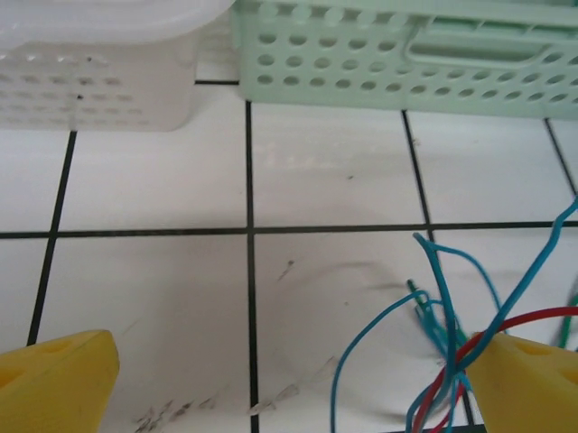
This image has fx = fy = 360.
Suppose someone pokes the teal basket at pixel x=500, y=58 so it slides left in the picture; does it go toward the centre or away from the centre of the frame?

toward the centre

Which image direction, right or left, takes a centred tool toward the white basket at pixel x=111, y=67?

left

